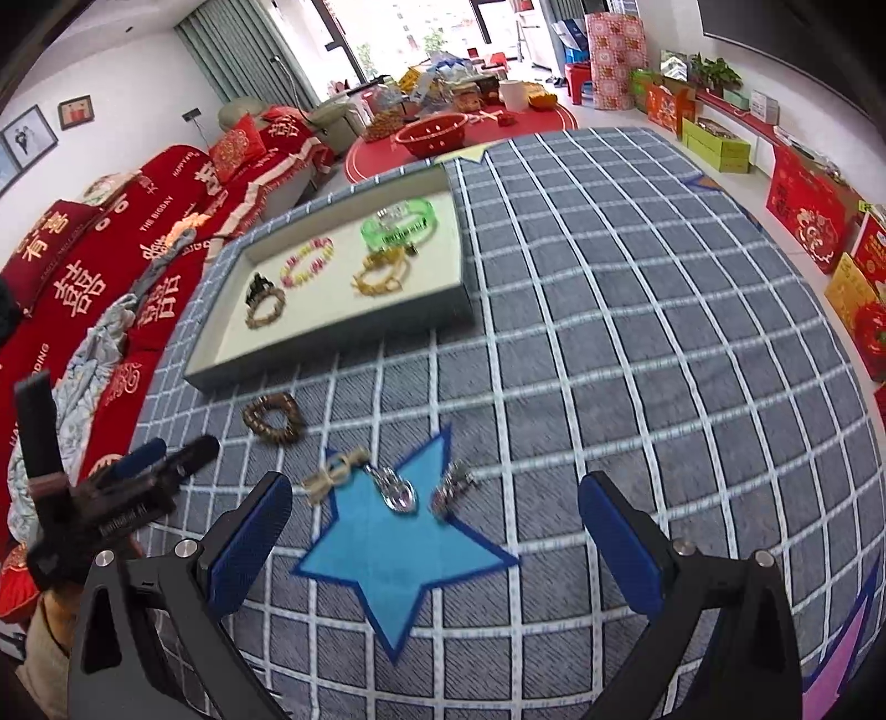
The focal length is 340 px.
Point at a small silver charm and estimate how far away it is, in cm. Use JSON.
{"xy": [457, 478], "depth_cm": 17.6}
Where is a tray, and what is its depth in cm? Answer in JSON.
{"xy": [253, 351], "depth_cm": 24.4}
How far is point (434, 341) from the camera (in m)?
0.232
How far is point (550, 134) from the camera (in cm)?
35.7
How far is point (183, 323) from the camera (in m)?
0.419
